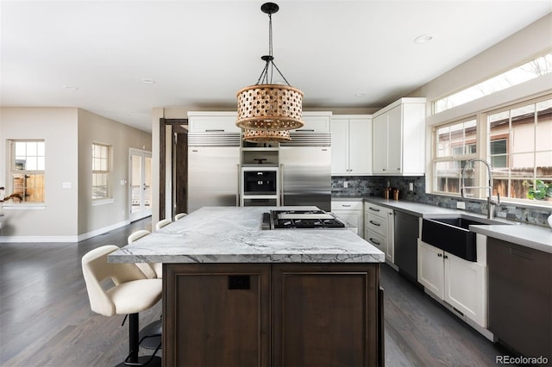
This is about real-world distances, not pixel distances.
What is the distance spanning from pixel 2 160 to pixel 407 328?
7203mm

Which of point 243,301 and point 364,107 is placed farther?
point 364,107

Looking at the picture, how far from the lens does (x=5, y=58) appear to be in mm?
3096

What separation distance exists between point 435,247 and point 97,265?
2845 mm

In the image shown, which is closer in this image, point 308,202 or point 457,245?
point 457,245

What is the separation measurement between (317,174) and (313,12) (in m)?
2.73

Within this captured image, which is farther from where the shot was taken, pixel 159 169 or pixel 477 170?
pixel 159 169

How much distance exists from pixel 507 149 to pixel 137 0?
3487 mm

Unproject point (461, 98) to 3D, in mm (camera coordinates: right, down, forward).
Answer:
(2240, -1028, 3420)

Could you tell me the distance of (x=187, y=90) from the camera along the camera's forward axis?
429cm

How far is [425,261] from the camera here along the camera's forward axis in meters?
3.00

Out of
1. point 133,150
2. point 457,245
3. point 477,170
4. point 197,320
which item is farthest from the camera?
point 133,150

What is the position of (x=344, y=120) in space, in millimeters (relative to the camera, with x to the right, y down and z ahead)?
(1203, -1112, 4957)

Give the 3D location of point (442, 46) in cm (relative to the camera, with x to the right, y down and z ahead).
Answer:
(165, -136, 280)

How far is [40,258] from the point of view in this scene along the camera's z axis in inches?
173

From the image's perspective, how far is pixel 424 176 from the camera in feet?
13.1

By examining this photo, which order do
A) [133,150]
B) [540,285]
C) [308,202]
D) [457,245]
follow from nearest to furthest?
[540,285], [457,245], [308,202], [133,150]

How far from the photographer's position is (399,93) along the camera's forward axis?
14.6 feet

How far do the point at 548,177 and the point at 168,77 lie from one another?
416 centimetres

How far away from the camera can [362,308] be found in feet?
4.74

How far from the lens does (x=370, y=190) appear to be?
5.37m

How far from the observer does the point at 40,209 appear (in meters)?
5.40

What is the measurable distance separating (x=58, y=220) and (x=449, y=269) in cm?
640
